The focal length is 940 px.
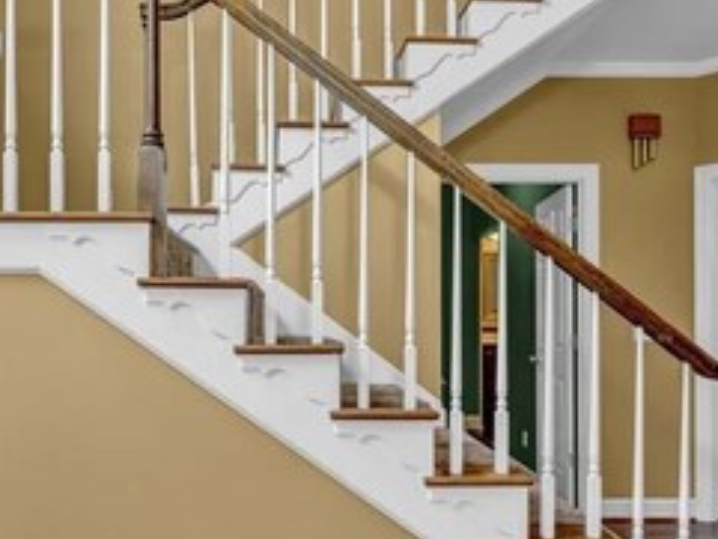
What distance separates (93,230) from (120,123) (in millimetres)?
2021

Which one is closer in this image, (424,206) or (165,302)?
(165,302)

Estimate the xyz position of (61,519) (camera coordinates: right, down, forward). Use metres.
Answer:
(-0.82, 0.69, 2.52)

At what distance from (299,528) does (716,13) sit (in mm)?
3071

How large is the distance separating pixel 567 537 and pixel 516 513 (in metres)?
0.22

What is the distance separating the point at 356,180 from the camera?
13.2 ft

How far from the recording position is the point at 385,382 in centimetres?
331

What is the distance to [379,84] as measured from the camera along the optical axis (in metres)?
3.86

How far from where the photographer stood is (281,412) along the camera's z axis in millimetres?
2550

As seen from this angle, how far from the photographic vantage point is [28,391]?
2.53 meters

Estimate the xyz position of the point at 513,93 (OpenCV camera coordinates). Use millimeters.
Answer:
(731, -837, 4598)

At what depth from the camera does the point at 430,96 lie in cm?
382

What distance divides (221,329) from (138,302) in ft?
0.78

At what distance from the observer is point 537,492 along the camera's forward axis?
2909 millimetres

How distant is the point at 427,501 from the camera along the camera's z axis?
2565 mm

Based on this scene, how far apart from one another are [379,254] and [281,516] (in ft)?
5.61

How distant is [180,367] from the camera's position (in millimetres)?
2543

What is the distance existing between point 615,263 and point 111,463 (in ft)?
10.8

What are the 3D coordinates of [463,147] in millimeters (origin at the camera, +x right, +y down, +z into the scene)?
(532, -632, 4984)
